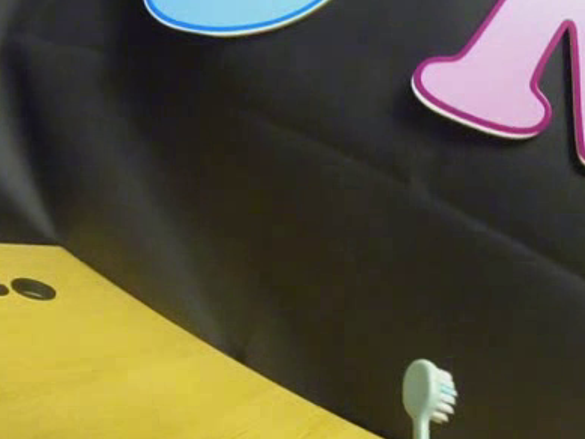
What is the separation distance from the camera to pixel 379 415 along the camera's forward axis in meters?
0.407

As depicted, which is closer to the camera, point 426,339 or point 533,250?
point 533,250

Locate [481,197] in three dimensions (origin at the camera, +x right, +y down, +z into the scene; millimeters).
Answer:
(146, -23, 357)

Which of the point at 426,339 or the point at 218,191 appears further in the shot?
the point at 218,191

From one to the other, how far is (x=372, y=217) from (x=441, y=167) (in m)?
0.074

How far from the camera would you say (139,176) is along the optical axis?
1.700 feet

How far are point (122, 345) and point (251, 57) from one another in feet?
1.069

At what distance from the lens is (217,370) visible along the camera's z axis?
0.453m

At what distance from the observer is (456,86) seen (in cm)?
36.3

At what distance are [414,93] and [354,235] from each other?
14.4 centimetres

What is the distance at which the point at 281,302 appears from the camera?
0.445 meters

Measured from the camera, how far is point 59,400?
1.010 ft

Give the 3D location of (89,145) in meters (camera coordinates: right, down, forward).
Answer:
(-0.252, -0.110, 0.549)

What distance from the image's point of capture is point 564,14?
1.095ft

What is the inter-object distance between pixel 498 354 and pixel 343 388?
15.2cm

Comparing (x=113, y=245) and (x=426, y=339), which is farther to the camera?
(x=113, y=245)

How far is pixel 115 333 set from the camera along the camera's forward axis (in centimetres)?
45.4

